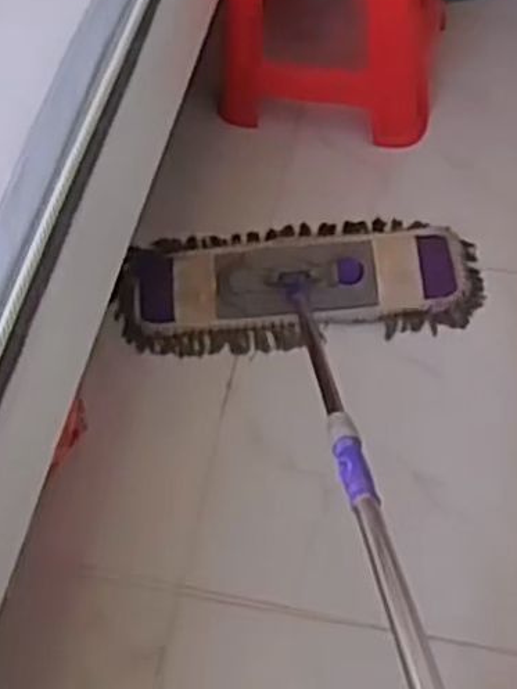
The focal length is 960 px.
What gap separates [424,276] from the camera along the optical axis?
1.571 m

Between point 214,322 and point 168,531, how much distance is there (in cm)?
34.1

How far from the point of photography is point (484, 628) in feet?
4.401

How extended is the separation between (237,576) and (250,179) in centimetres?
69.1

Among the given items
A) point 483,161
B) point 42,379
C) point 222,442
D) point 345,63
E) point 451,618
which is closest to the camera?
point 42,379

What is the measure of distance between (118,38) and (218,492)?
0.691 metres

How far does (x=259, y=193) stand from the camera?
1709mm

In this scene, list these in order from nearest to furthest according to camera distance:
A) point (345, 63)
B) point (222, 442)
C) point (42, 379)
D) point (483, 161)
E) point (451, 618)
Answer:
point (42, 379) < point (451, 618) < point (222, 442) < point (483, 161) < point (345, 63)

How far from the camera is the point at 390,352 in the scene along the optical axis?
5.031 ft

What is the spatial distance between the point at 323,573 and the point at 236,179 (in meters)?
0.702

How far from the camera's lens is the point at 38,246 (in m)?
1.078

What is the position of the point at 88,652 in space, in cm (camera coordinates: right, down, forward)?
(-23.4, 41.9, 137.3)

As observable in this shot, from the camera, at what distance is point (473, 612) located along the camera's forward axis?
1.351m

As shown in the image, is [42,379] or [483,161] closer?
[42,379]

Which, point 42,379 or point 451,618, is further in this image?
point 451,618

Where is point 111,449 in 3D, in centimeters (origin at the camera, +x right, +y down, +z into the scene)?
(-22.9, 16.1, 152.4)

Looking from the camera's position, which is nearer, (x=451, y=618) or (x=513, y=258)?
(x=451, y=618)

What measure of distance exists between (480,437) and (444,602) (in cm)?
24.4

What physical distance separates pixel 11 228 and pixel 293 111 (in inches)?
30.52

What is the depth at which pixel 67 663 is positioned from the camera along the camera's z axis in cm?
136.8

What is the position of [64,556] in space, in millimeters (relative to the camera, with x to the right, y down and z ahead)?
(-283, 305, 1441)

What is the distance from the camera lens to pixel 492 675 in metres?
1.322

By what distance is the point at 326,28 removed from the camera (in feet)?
6.503
